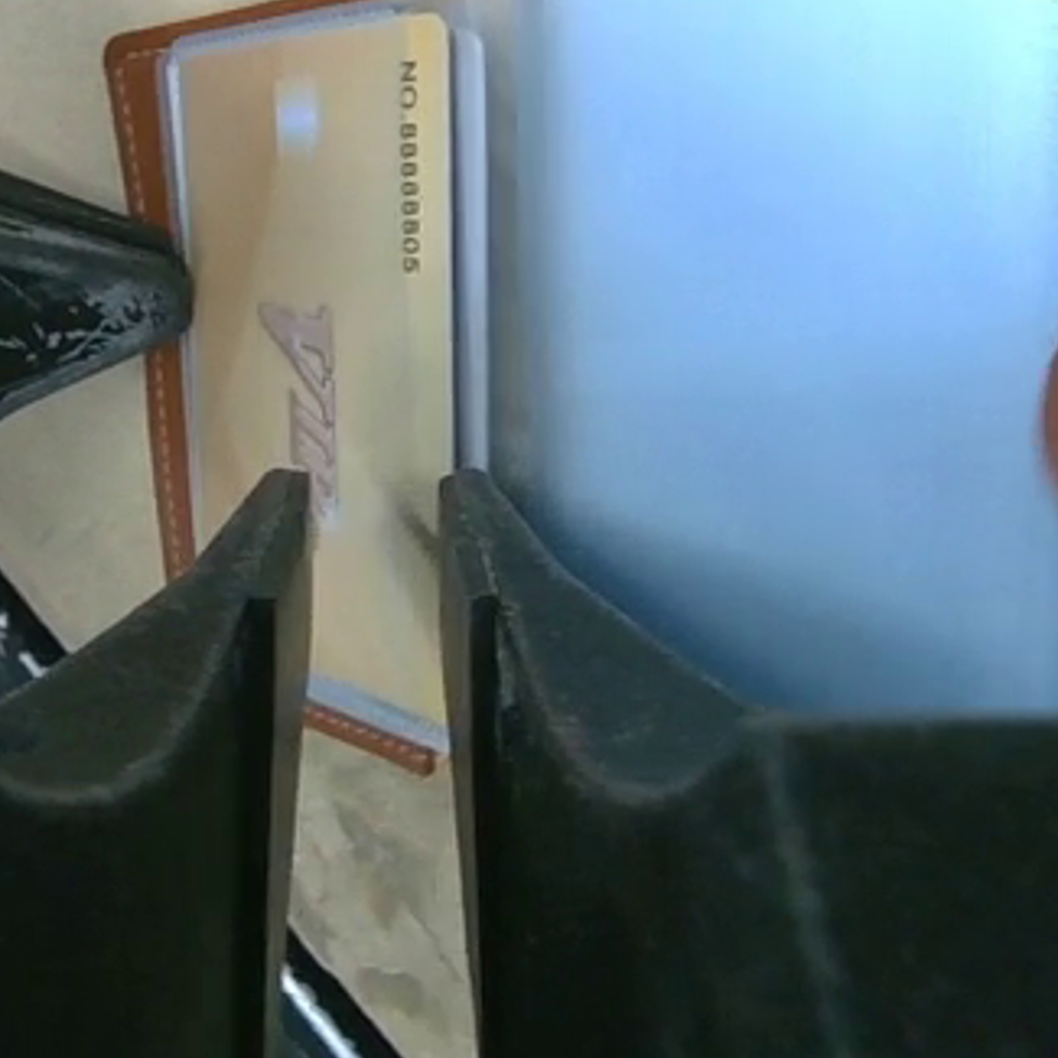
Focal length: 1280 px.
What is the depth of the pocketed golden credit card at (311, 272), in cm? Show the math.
Real size: about 8.9 cm
Edge pixels: (309, 31), (316, 672)
Size in the image = sqrt((316 - 309)^2 + (672 - 31)^2) = 641 px
Depth = focal length * real size / size in the image = 1280 * 8.9 / 641 = 17.8 cm
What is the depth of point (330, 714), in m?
0.188
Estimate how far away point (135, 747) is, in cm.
7.1
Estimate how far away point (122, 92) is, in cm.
19.6
